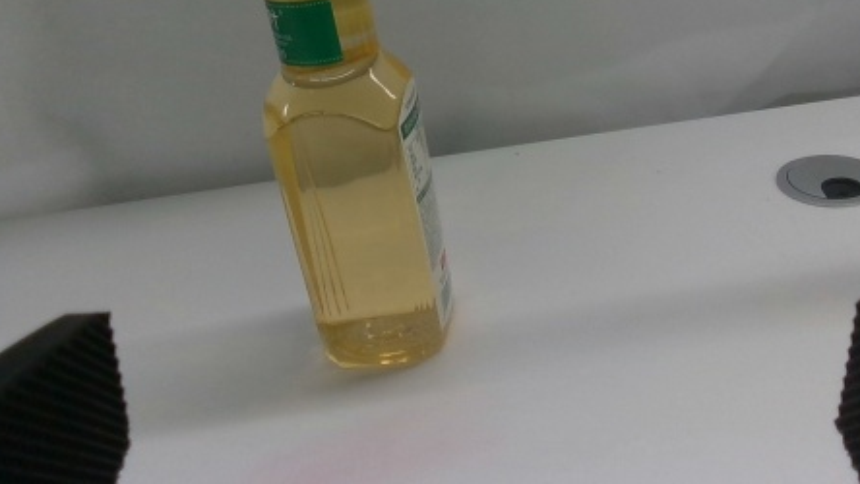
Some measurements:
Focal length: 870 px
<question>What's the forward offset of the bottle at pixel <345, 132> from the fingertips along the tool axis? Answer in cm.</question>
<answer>21.3 cm.</answer>
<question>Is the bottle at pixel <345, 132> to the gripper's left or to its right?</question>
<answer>Left.</answer>
